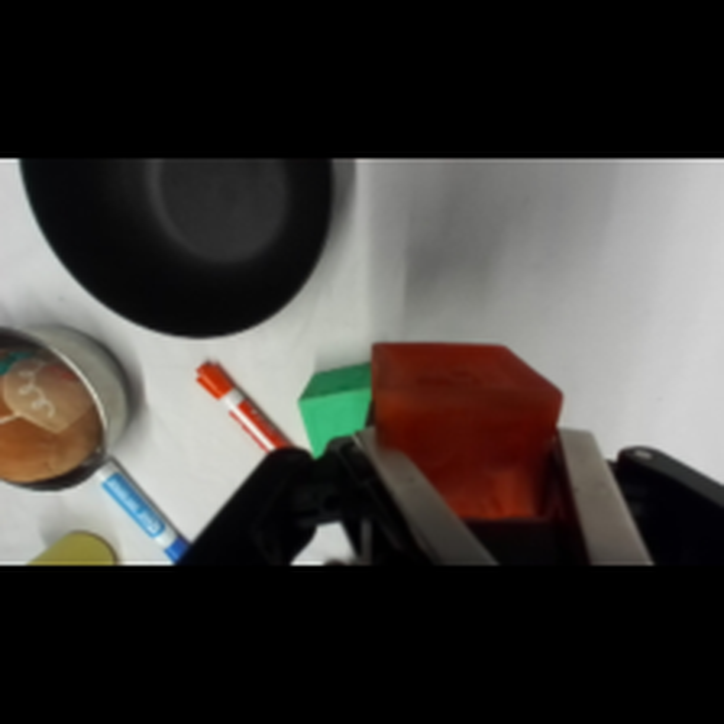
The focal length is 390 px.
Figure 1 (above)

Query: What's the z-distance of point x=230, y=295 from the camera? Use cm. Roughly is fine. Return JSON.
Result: {"answer_cm": 26}
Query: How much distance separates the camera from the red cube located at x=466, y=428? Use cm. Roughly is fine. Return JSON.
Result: {"answer_cm": 11}
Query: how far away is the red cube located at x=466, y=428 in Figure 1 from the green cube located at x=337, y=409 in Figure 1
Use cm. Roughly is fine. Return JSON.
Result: {"answer_cm": 15}
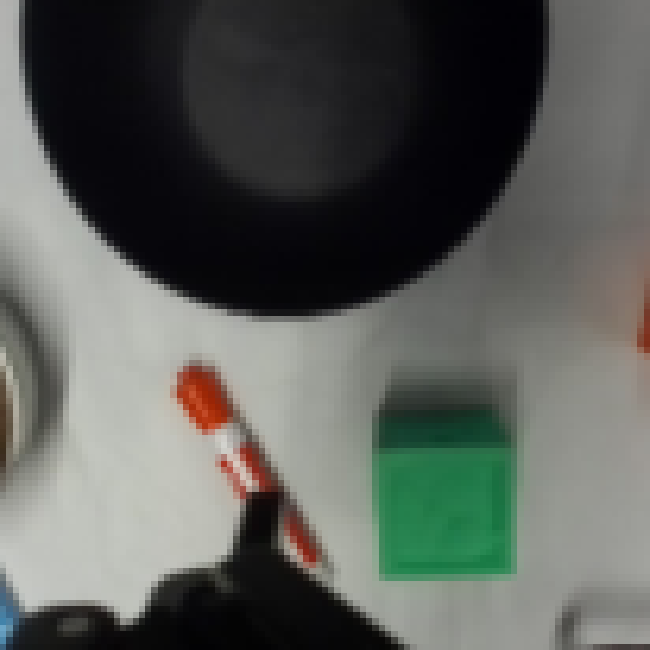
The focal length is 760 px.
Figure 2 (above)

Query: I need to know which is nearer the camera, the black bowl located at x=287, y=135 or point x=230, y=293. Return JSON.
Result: {"answer": "point x=230, y=293"}
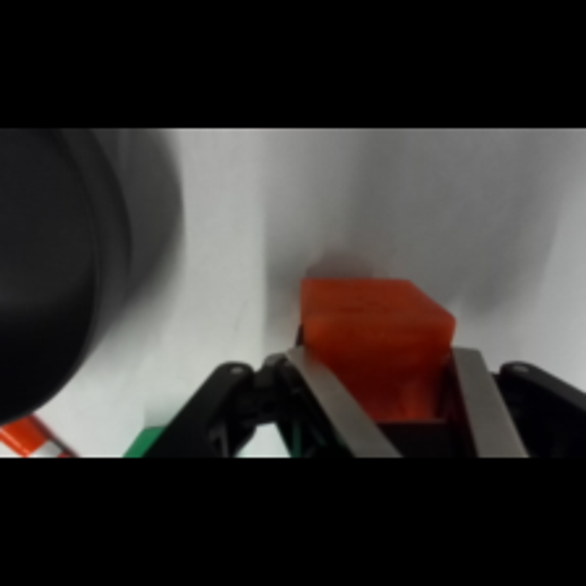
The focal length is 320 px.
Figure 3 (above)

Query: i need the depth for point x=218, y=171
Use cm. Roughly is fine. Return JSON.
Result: {"answer_cm": 16}
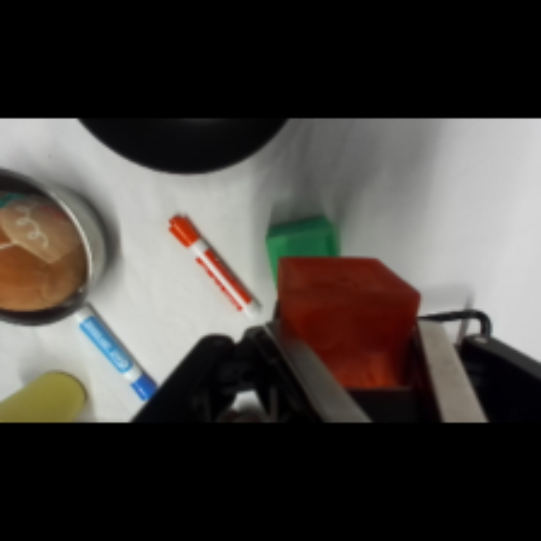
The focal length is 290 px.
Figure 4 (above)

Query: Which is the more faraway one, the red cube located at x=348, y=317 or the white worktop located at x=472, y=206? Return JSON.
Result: {"answer": "white worktop"}
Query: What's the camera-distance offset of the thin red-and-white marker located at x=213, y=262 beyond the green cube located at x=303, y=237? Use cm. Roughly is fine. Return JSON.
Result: {"answer_cm": 5}
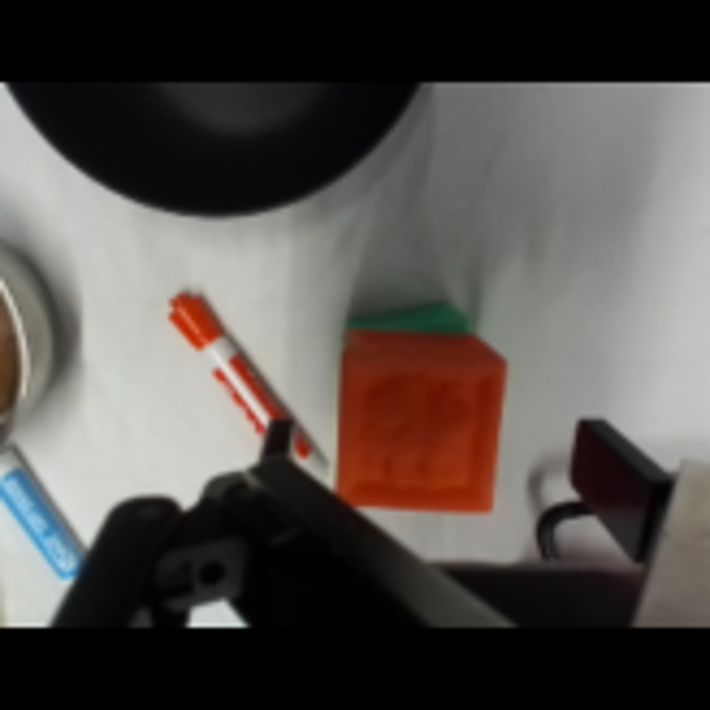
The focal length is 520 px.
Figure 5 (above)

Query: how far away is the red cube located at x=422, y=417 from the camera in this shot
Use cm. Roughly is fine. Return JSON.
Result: {"answer_cm": 18}
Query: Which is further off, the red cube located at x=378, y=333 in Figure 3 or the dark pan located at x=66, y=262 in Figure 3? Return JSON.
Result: {"answer": "dark pan"}
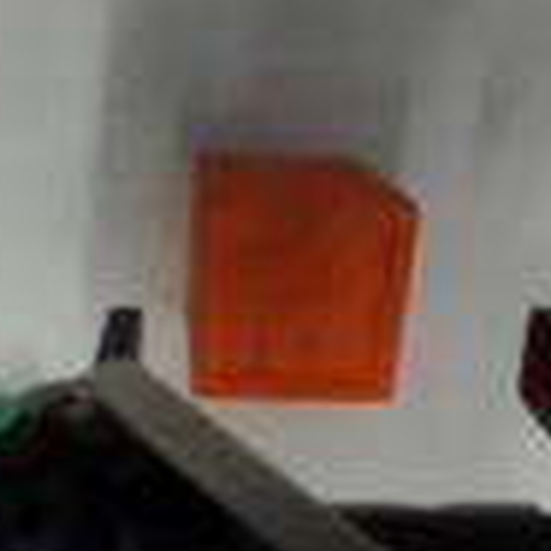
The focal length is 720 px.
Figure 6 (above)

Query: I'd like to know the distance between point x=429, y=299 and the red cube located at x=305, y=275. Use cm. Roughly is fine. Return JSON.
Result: {"answer_cm": 8}
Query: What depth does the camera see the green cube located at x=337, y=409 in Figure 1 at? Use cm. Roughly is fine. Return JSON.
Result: {"answer_cm": 26}
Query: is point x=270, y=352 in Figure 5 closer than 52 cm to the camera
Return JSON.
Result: {"answer": true}
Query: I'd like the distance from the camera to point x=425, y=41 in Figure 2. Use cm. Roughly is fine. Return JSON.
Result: {"answer_cm": 31}
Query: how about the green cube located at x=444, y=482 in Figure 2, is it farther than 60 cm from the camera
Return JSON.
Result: {"answer": false}
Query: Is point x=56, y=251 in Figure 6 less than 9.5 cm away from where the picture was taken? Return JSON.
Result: {"answer": false}
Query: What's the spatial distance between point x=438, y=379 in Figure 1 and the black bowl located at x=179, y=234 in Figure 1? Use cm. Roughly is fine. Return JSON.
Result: {"answer_cm": 24}
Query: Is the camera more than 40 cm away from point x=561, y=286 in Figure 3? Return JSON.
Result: {"answer": false}
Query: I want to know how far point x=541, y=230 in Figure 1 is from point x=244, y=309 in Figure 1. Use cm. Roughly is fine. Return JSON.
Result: {"answer_cm": 20}
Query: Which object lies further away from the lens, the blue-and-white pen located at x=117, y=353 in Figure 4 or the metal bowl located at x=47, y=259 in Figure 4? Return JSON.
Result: {"answer": "blue-and-white pen"}
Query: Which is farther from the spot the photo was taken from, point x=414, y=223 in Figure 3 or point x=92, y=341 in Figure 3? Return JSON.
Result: {"answer": "point x=414, y=223 in Figure 3"}
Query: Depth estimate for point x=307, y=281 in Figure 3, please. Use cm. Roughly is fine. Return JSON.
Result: {"answer_cm": 16}
